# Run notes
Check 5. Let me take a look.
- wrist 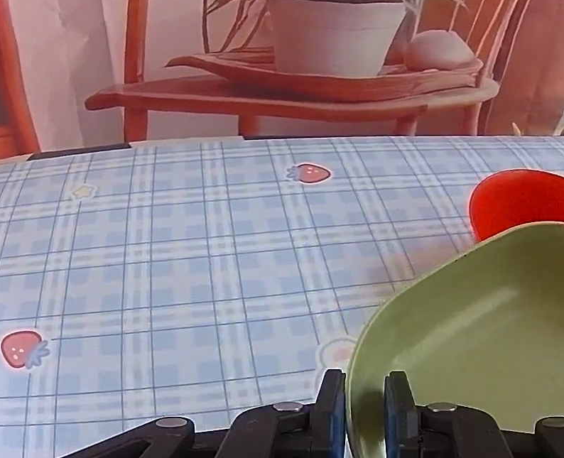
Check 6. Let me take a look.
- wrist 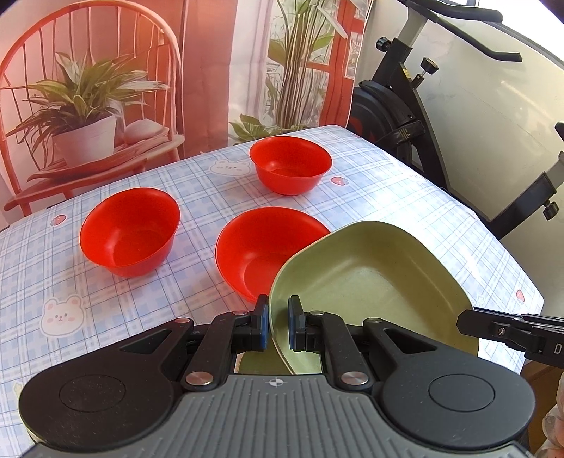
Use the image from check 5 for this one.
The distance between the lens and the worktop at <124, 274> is 11.8 inches.
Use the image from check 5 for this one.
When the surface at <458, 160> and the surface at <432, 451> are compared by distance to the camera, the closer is the surface at <432, 451>.
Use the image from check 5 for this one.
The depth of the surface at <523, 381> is 6.3 inches.
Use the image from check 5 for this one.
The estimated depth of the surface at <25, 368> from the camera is 9.8 inches.
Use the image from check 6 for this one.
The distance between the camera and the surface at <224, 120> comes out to 22.7 inches.
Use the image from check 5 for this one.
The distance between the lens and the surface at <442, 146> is 16.5 inches.
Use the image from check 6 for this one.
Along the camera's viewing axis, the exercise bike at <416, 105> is 24.8 inches out.
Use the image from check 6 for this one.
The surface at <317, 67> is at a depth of 22.7 inches.
